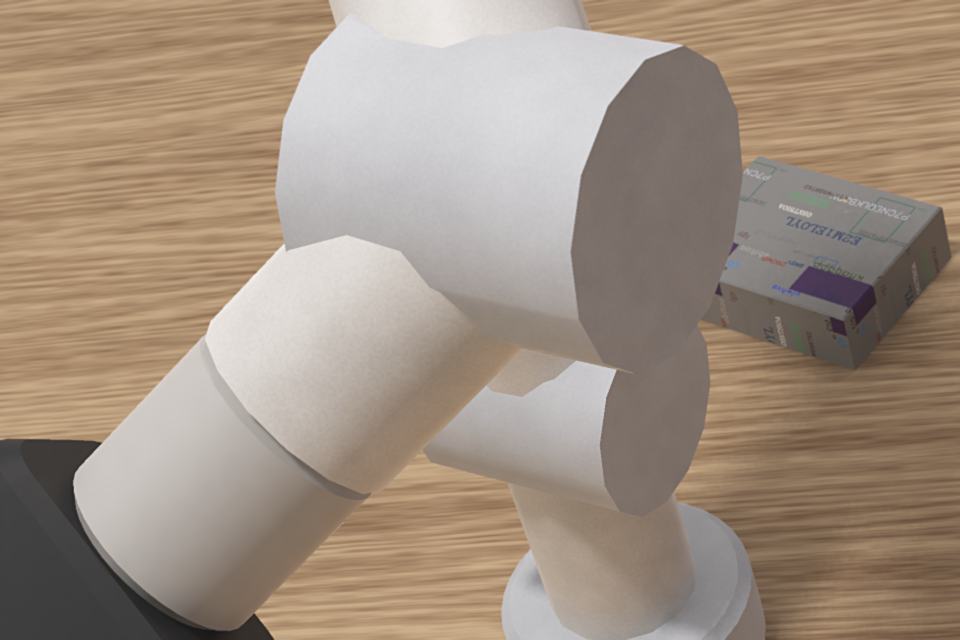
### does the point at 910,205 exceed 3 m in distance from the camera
nope

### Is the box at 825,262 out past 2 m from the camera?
nope

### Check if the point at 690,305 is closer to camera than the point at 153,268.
yep

